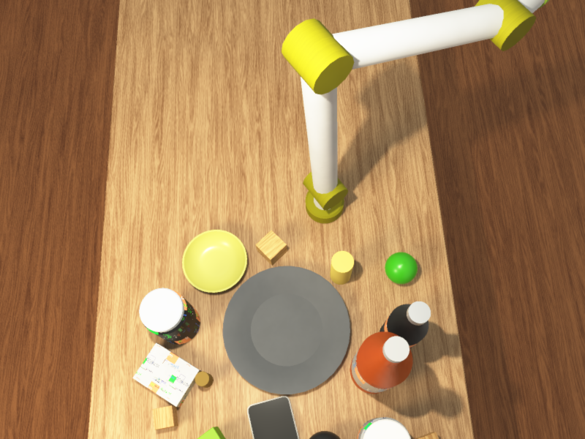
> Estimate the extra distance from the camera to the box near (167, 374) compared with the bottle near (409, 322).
roughly 16.1 centimetres
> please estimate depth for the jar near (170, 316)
roughly 86.4 centimetres
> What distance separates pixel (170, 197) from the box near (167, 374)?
roughly 33.4 centimetres
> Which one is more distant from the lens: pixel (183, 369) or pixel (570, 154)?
pixel (570, 154)
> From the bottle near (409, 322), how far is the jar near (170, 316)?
roughly 36.2 centimetres
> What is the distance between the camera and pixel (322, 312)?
roughly 98.8 centimetres
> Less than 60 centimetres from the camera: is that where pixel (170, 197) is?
no
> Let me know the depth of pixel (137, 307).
roughly 100.8 centimetres
